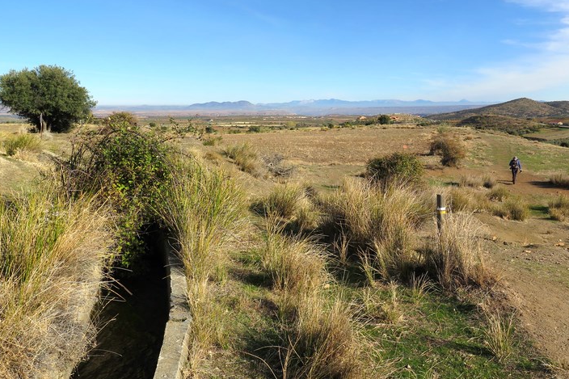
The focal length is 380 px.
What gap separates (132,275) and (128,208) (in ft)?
3.27

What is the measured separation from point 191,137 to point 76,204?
17.5 metres

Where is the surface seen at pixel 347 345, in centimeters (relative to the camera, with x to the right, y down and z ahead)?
(55, 139, 337)

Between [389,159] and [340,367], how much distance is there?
13.2 metres

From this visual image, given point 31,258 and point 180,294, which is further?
point 180,294

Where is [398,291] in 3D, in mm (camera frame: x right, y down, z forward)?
(1536, 1380, 5146)

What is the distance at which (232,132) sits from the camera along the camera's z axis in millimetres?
53887

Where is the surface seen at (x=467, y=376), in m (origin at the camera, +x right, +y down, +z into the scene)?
(1.66, 1.70, 3.48)

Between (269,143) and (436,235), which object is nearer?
(436,235)

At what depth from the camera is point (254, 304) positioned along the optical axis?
457cm

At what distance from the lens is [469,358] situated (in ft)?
12.3

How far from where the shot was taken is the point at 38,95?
29.4 metres

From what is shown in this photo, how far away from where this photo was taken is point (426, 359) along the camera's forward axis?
3.73 metres

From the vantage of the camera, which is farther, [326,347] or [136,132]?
[136,132]

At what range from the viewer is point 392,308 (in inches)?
180

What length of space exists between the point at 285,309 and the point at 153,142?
11.2 feet

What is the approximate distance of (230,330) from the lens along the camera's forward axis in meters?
3.98

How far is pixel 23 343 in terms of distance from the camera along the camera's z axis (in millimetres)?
2960

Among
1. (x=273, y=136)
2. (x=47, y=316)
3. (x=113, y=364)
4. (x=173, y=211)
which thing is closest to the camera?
(x=47, y=316)

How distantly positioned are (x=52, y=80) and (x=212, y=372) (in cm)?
3435

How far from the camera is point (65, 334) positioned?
3412mm

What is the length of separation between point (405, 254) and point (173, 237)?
348cm

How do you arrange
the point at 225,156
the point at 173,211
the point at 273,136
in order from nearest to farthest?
the point at 173,211 < the point at 225,156 < the point at 273,136
